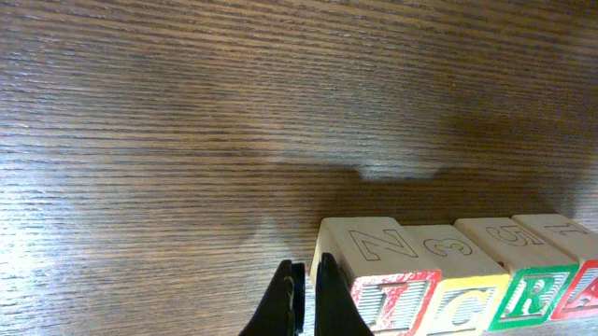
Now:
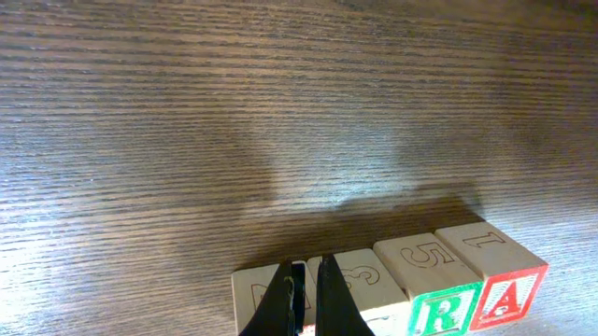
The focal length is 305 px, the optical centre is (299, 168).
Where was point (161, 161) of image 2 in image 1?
[279, 104]
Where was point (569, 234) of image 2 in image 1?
out of view
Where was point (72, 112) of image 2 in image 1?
[205, 39]
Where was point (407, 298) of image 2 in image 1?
[507, 271]
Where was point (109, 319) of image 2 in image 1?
[192, 274]
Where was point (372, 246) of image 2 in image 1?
[453, 223]
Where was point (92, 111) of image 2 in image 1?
[225, 40]
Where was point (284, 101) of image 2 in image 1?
[407, 53]
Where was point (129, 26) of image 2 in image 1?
out of view
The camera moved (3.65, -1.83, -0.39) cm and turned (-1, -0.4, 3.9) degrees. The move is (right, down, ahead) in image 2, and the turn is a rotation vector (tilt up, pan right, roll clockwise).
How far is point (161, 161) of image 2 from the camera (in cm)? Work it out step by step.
Match in image 1: (279, 104)
Lens distortion: small
Corrected for the turn = (279, 104) rotated by (1, 0.4, -3.9) degrees = (277, 100)
Parallax in x = 277 - 161 = 116 px
Pixels from centre = 277 - 299 = -22 px
Depth = (focal length * move right - pixels from centre * move ahead) / parallax = (305 * 3.65 - (-22) * (-0.39)) / 116 = (1113.25 - 8.58) / 116 = 1104.67 / 116 = 9.5 cm
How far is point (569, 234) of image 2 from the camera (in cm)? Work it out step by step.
Match in image 1: out of view, so can't triangulate
Depth ~ 16.8 cm
